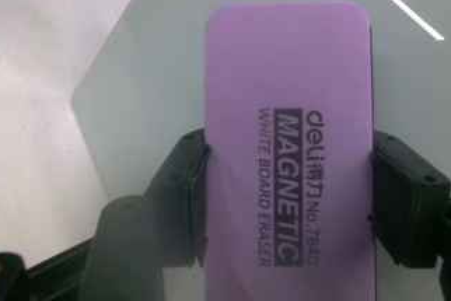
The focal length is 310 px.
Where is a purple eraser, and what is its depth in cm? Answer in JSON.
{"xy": [290, 248], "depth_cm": 8.5}
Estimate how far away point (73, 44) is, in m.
0.263
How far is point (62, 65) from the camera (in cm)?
24.5
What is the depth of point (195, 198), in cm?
7.4
